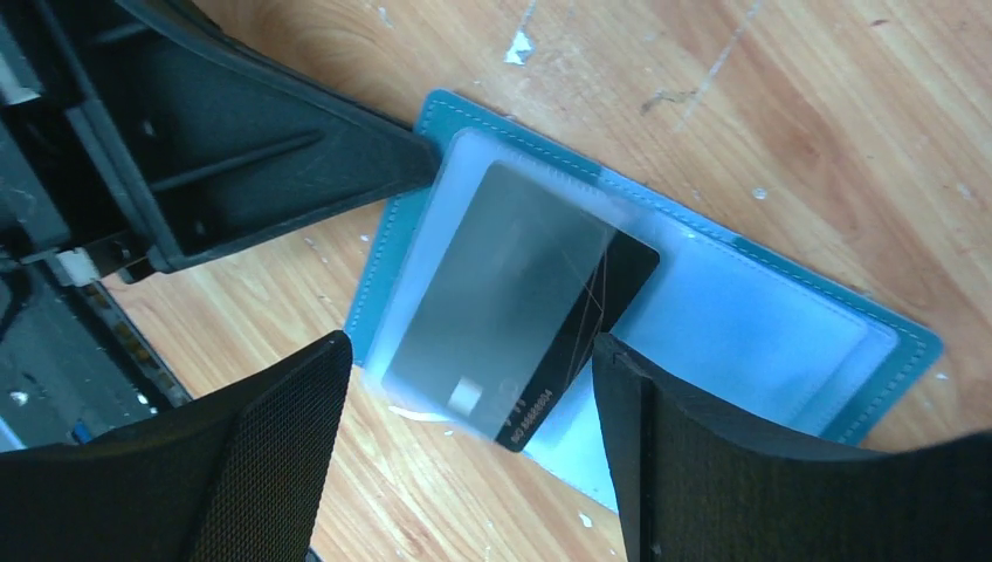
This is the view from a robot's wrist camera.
Gripper aimed at the blue card holder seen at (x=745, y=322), within 3 cm? nope
From this vantage point, how far off is the blue card holder? 14.8 cm
